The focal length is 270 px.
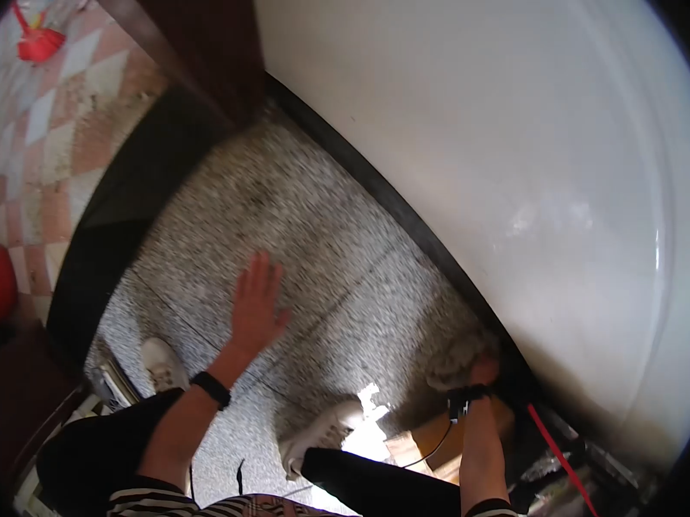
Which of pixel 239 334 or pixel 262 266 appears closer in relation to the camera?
pixel 239 334

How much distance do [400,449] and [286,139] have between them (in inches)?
29.30

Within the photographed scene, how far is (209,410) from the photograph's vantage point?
0.274m

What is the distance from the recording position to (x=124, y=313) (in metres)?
0.400

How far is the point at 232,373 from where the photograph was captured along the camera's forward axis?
1.051 ft

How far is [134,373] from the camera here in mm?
428

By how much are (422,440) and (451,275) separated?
1.236 feet

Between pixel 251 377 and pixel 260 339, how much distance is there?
17.3 cm

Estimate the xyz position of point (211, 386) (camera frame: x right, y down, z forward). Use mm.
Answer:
(-177, 176, 296)

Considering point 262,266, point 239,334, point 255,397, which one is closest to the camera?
point 239,334

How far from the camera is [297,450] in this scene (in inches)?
17.72

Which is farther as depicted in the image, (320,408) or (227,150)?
(320,408)

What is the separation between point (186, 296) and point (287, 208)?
250 mm

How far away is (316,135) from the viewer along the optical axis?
0.412 m

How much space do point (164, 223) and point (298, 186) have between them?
9.95 inches

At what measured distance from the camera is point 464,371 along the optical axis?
1.660 feet

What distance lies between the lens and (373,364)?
519mm

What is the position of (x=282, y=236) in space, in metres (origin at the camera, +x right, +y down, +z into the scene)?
(-0.105, -0.037, 0.434)

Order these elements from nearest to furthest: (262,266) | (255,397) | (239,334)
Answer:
(239,334) → (262,266) → (255,397)

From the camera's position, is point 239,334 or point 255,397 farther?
point 255,397

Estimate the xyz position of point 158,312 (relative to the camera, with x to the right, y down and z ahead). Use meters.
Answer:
(-0.364, 0.111, 0.420)

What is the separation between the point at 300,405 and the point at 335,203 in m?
0.427

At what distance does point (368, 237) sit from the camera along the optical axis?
0.461 meters
